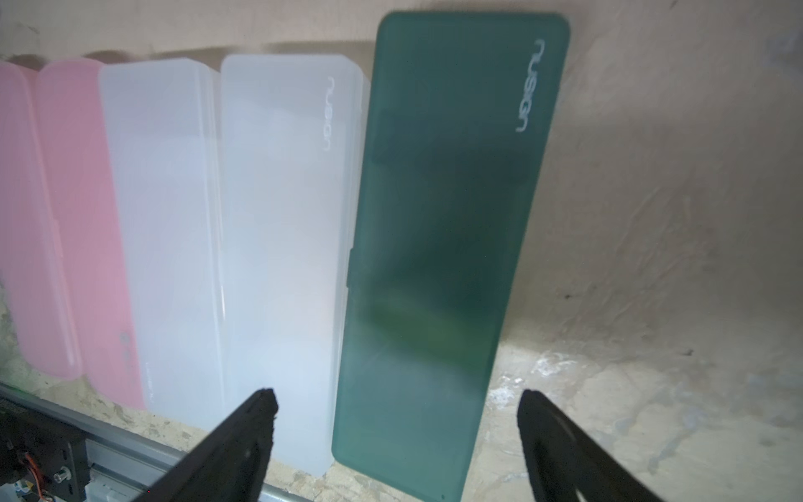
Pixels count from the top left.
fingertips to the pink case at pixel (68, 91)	10.9in
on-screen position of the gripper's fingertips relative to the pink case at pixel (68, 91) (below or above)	below
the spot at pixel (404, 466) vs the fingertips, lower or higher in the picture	lower
